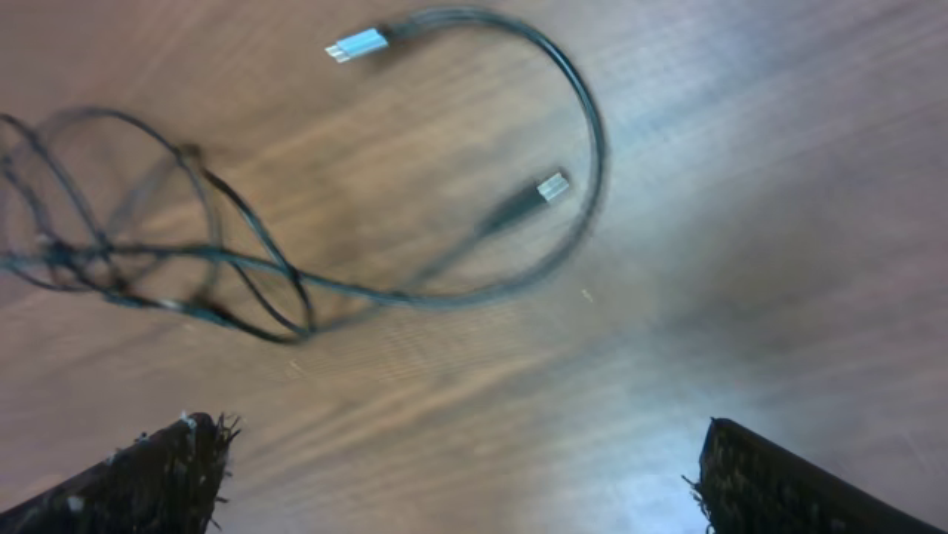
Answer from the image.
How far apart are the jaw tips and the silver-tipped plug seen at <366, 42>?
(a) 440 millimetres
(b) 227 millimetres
(b) 227 millimetres
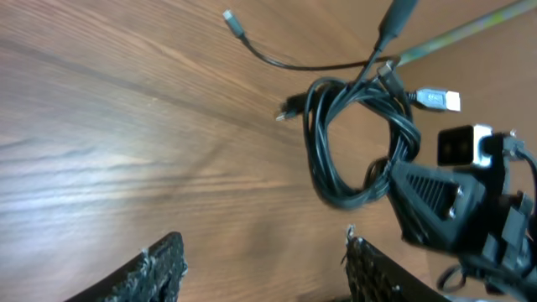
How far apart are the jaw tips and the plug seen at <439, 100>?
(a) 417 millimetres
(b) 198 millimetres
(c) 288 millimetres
(b) 198 millimetres
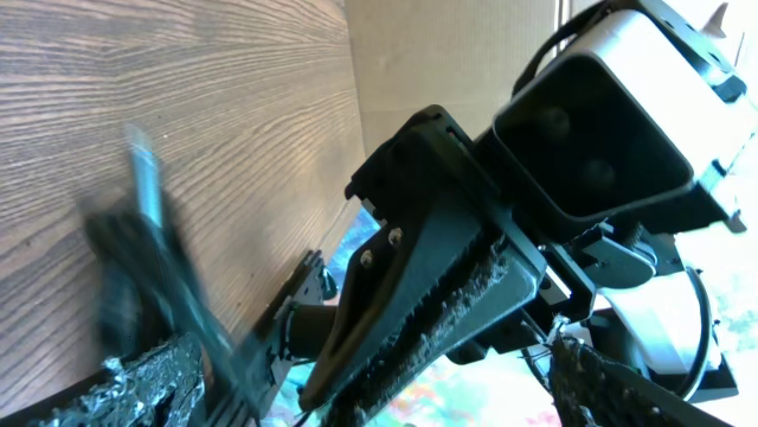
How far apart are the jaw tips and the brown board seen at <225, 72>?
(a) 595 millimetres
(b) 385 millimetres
(b) 385 millimetres
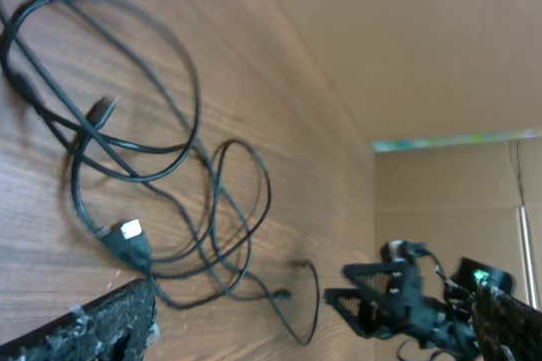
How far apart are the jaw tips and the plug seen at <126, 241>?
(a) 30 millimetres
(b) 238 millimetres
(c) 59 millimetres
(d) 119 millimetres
(b) 238 millimetres
